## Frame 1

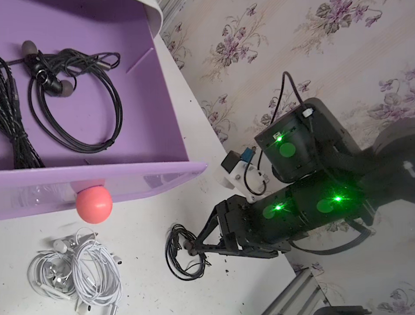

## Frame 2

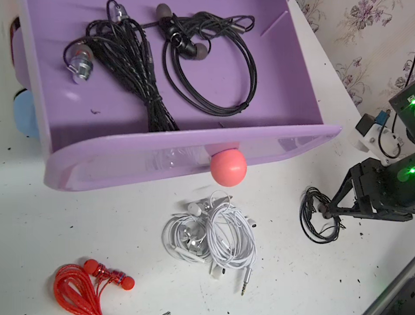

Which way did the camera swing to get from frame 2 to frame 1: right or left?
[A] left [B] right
B
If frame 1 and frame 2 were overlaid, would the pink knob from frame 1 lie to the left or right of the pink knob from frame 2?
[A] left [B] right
A
